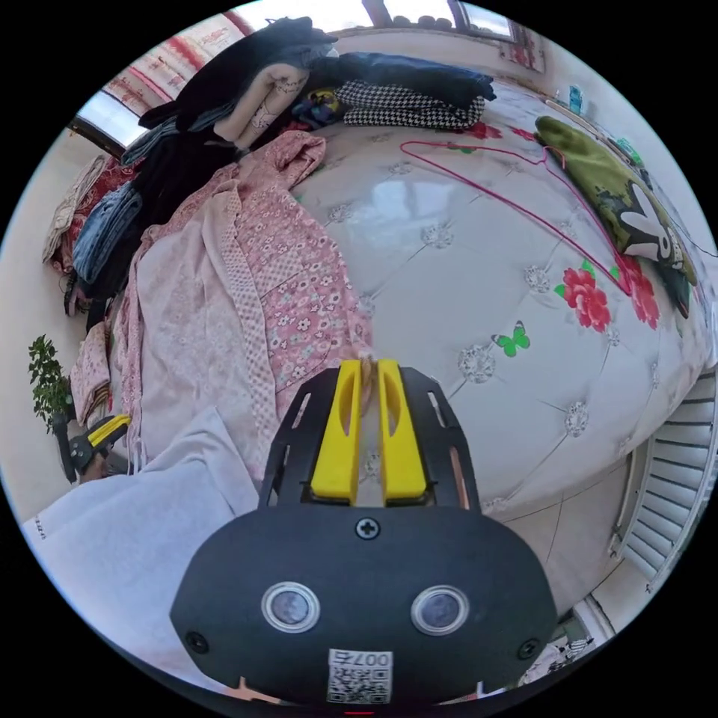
farther from camera (the spot at pixel column 464, row 388 vs the spot at pixel column 318, row 236) ... the spot at pixel column 318, row 236
Euclidean the spot at pixel column 541, row 291–the quilted bed at column 463, row 298 ... 0.09 m
Euclidean distance the spot at pixel column 464, row 388 to the spot at pixel column 541, row 372 ... 0.07 m
